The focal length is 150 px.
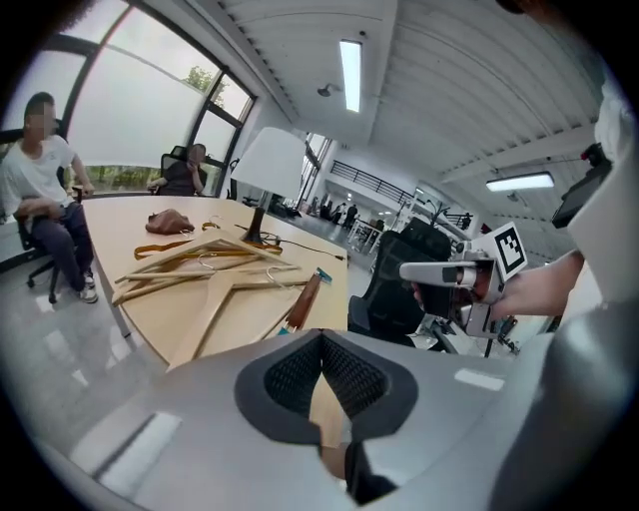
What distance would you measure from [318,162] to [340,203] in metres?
1.572

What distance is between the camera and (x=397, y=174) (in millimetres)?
4100

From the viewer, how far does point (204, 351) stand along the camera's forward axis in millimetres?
143

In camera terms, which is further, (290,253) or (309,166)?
(309,166)

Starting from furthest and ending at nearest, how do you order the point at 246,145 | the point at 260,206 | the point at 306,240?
the point at 246,145 > the point at 306,240 > the point at 260,206

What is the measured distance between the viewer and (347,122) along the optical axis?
2.412 metres

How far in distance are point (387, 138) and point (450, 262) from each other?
3542mm

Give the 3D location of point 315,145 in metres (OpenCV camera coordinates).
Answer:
(-0.124, -3.664, 4.345)

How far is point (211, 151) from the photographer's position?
189.8cm

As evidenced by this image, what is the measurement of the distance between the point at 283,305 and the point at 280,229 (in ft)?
2.045

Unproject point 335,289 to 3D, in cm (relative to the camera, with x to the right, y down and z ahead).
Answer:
(5.2, 10.5, 44.5)

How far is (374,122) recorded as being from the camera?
2134mm

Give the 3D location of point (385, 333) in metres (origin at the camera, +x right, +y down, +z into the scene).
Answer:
(0.412, 0.484, 0.817)

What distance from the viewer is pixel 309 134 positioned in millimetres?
3796

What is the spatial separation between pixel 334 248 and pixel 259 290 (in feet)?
2.239

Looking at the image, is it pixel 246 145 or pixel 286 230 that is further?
pixel 246 145

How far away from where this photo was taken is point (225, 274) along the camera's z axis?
10.48 inches

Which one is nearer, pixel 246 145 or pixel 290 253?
pixel 290 253

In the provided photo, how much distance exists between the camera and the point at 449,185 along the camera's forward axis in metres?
2.635

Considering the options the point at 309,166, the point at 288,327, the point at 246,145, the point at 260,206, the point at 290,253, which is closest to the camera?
the point at 288,327

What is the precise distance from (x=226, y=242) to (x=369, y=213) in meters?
4.965

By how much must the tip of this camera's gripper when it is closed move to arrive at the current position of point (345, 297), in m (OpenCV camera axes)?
(0.070, 0.070, 0.311)

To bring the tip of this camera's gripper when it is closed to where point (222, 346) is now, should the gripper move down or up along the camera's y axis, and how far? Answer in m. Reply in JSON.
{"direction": "down", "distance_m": 0.070}

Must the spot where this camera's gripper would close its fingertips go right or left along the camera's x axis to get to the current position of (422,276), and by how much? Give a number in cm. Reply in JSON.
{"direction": "right", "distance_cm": 13.0}

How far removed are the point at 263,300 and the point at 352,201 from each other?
5076 millimetres

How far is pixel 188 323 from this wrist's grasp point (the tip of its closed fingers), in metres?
0.204

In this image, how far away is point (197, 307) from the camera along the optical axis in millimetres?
194
